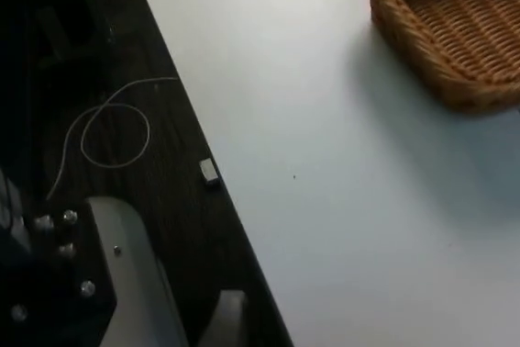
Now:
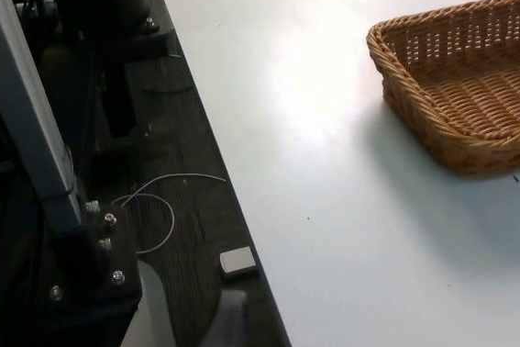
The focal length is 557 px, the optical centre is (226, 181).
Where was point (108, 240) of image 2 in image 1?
[70, 245]
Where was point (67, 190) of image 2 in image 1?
[6, 228]
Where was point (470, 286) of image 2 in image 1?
[470, 247]
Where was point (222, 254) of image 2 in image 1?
[202, 162]
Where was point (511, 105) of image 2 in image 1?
[517, 22]
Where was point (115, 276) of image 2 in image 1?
[83, 289]
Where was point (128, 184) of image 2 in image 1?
[96, 93]
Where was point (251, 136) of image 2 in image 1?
[225, 78]
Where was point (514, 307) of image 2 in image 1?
[515, 268]
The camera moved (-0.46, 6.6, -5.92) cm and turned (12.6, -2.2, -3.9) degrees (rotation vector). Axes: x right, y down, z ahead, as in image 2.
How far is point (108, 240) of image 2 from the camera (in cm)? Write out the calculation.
Match in image 1: (70, 245)
Lens distortion: small
Corrected for the turn = (70, 245) rotated by (-12.6, 2.2, 3.9) degrees = (77, 362)
Disparity in y = 362 - 240 = 122 px
Pixels from centre = 362 - 181 = 181 px
Depth = (focal length · move down - pixels from centre · move ahead) / disparity = (557 · 6.6 - 181 · (-5.92)) / 122 = (3676.2 - (-1071.52)) / 122 = 4747.72 / 122 = 38.9 cm
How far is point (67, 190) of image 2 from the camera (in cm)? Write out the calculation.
Match in image 1: (6, 228)
Lens distortion: small
Corrected for the turn = (6, 228) rotated by (-12.6, 2.2, 3.9) degrees = (15, 339)
Disparity in y = 339 - 190 = 149 px
Pixels from centre = 339 - 181 = 158 px
Depth = (focal length · move down - pixels from centre · move ahead) / disparity = (557 · 6.6 - 158 · (-5.92)) / 149 = (3676.2 - (-935.36)) / 149 = 4611.56 / 149 = 31.0 cm
